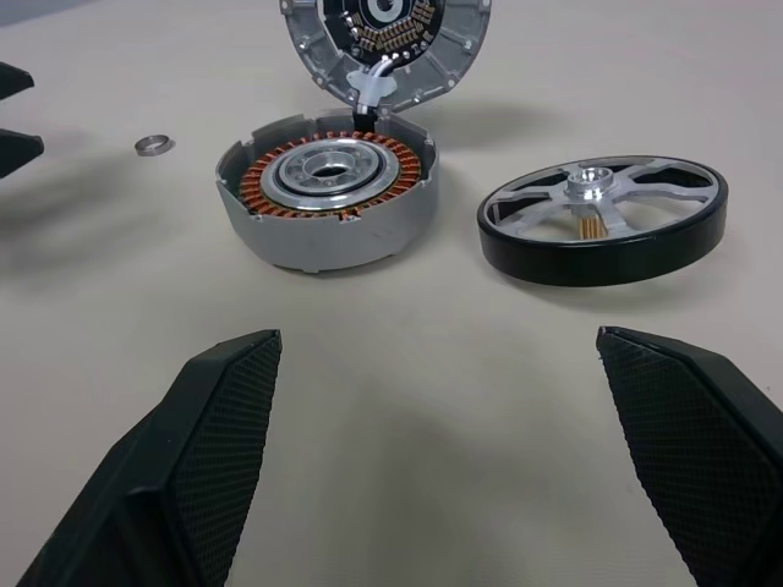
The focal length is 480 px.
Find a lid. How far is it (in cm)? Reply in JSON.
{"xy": [393, 54], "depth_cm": 21.6}
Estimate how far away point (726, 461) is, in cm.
6.5
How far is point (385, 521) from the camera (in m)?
0.109
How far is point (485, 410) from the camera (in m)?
0.131
